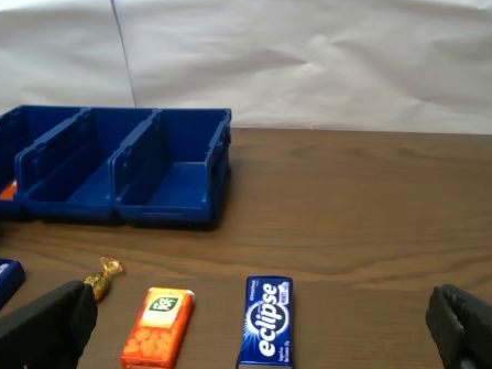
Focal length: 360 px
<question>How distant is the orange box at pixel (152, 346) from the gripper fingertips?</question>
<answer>Around 19.6 centimeters to the orange box at pixel (152, 346).</answer>
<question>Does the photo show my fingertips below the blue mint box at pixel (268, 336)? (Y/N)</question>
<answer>N.</answer>
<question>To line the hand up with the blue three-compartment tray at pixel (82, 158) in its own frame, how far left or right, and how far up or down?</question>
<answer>The sideways and vertical offset from the gripper's axis to the blue three-compartment tray at pixel (82, 158) is 24.2 centimeters left and 12.8 centimeters down.</answer>
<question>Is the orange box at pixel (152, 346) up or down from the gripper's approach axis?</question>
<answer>For pointing at the orange box at pixel (152, 346), the required vertical shift in the tool frame is down.</answer>
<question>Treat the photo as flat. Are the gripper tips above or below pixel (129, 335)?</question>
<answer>The gripper tips appear above pixel (129, 335) in the photo.</answer>
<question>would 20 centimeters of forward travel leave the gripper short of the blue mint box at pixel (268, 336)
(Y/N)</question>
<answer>N</answer>
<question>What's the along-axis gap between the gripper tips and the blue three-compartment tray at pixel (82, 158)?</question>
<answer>34.1 centimeters from the fingertips.</answer>
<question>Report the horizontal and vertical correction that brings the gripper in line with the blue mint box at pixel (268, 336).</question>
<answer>Translate 0.1 centimeters right and 14.5 centimeters down.</answer>
